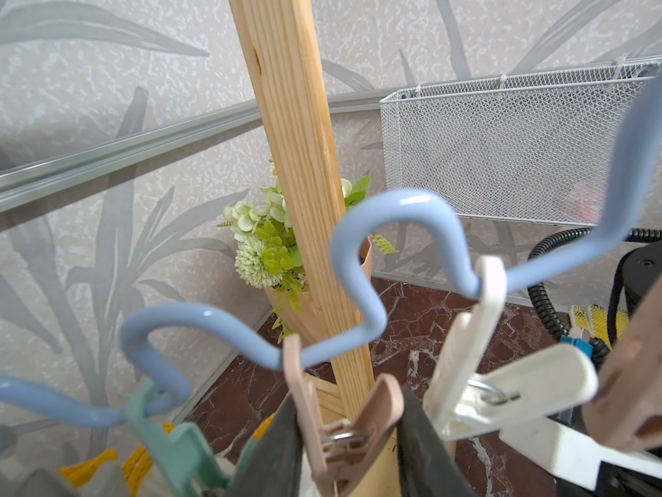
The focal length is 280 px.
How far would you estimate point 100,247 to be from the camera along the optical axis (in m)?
0.399

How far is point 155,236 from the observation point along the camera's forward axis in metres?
0.456

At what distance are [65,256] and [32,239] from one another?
0.035 m

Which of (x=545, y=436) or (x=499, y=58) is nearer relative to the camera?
(x=545, y=436)

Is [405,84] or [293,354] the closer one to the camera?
[293,354]

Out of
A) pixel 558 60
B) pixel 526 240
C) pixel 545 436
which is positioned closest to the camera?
pixel 545 436

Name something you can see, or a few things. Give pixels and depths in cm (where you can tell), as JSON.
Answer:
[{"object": "pink clip", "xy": [378, 409], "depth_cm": 7.5}, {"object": "blue wavy hanger", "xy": [353, 269]}]

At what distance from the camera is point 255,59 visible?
17.2cm

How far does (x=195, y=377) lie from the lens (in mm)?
543

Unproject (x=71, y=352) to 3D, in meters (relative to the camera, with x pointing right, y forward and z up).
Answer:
(-0.333, 0.385, -0.126)

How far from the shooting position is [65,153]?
356 millimetres

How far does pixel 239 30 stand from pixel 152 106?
1.123 feet

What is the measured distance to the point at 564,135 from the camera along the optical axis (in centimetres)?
40.3

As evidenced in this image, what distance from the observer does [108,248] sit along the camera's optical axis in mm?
406

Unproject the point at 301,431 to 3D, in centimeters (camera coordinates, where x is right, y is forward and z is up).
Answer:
(-0.9, 8.5, -5.1)

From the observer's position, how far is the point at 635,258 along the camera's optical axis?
0.521 ft

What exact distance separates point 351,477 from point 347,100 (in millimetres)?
577

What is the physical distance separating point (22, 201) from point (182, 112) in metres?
0.238
